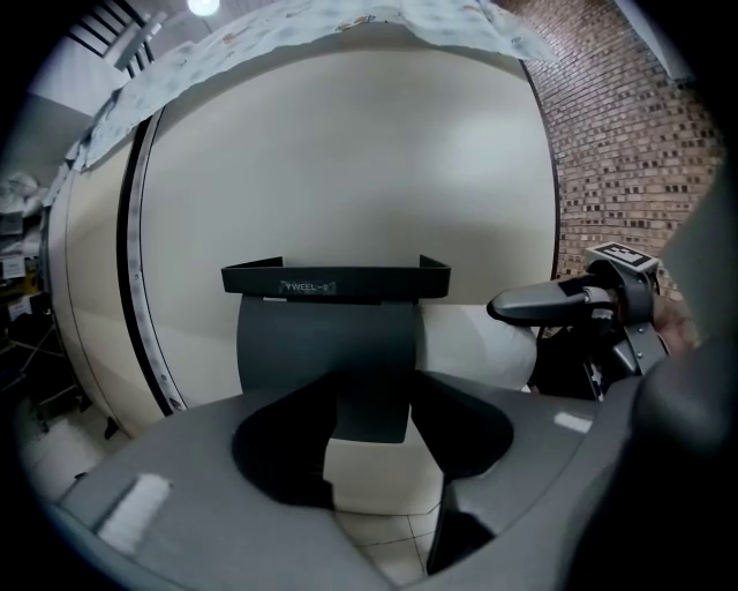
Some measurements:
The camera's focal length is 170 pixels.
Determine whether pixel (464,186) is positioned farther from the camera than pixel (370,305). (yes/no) Yes
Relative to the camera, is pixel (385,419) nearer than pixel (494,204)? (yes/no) Yes
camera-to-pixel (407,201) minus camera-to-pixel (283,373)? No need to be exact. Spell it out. Eight centimetres
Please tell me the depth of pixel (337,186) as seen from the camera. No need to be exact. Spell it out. Nineteen centimetres
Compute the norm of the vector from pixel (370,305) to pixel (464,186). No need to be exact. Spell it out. Nineteen centimetres
